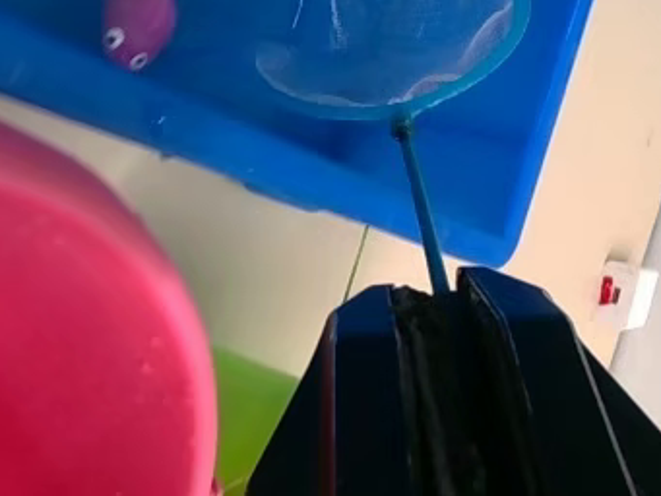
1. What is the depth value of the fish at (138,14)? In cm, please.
about 18.8 centimetres
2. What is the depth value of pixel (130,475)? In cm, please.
about 13.6 centimetres
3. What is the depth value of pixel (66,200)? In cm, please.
about 9.7 centimetres
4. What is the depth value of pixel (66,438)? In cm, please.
about 14.7 centimetres
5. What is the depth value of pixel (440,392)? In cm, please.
about 7.0 centimetres
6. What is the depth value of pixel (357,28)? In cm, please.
about 19.0 centimetres
